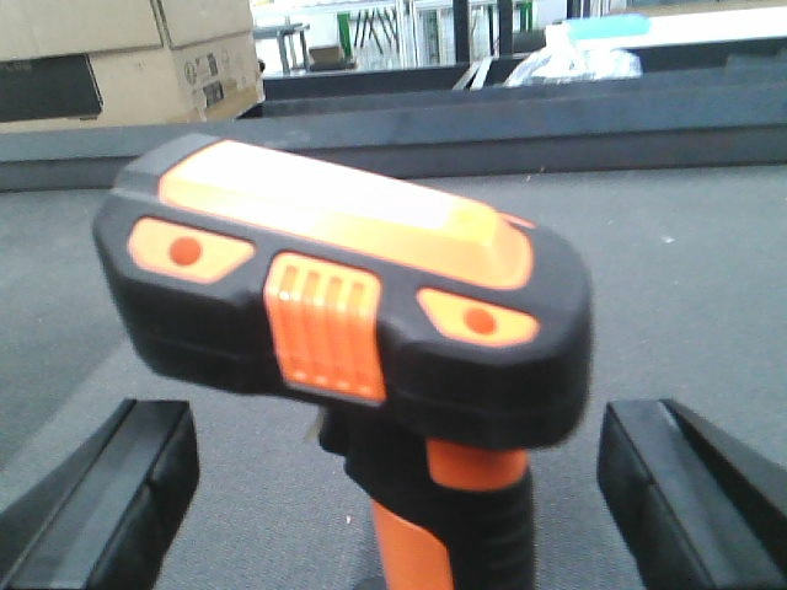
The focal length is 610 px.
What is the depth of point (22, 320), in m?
0.48
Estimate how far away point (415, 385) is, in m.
0.12
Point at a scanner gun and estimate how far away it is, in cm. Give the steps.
Location: (346, 309)
Opposite edges: (120, 310), (570, 432)
Apparent size = √((570 − 120)² + (432 − 310)²) = 466 px
True size ≈ 9.3 cm
Depth = focal length × true size ÷ apparent size = 610 × 9.3 ÷ 466 = 12.2 cm
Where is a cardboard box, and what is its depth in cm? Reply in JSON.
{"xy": [203, 68], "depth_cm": 80.1}
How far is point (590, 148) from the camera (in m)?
0.65
